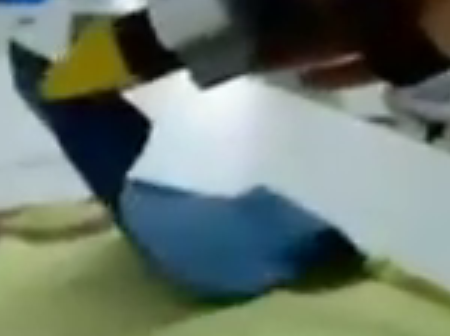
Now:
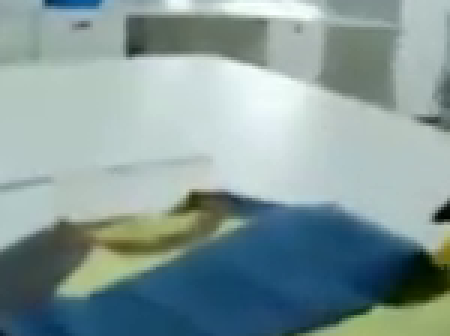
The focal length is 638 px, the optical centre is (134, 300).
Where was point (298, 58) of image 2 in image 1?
hidden
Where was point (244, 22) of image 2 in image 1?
hidden
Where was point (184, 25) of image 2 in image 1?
hidden
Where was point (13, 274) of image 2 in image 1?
out of view
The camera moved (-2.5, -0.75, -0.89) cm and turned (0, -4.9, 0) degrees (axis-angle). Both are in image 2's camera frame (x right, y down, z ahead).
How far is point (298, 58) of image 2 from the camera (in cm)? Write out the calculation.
Match in image 1: hidden, so can't triangulate
Estimated depth: about 308.3 cm
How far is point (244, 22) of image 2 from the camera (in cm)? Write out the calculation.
Match in image 1: hidden, so can't triangulate
Estimated depth: about 296.7 cm
